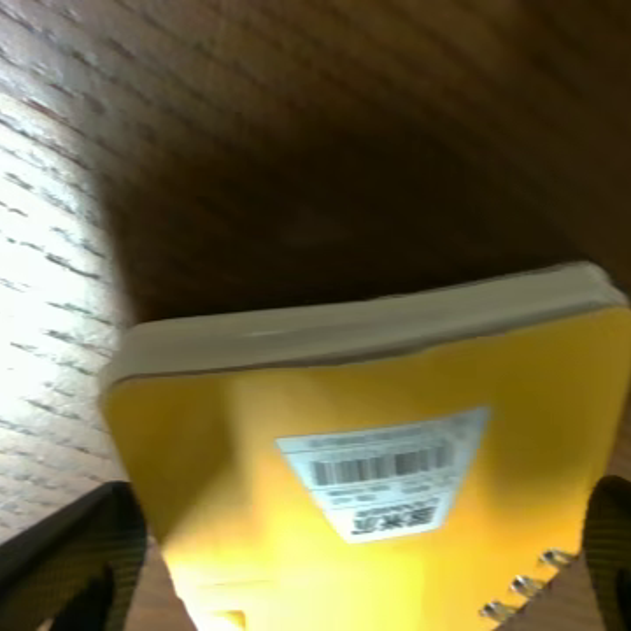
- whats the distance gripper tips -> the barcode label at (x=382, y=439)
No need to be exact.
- 2 cm
